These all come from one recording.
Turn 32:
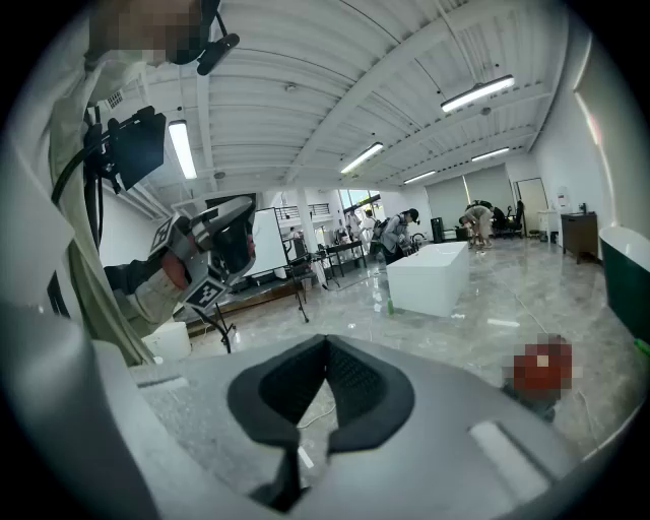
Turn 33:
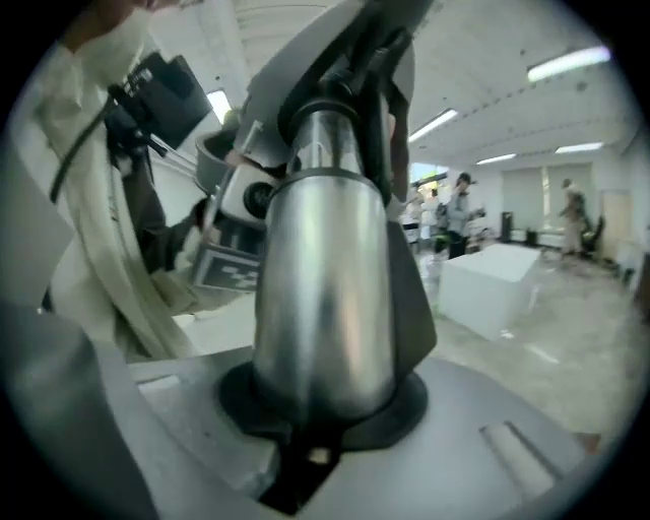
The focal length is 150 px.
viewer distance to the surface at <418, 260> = 3271mm
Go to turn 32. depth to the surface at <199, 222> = 192mm
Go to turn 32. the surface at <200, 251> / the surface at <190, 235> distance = 31mm
